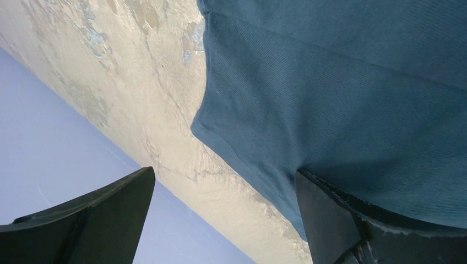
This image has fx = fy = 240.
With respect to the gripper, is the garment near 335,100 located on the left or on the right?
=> Right.
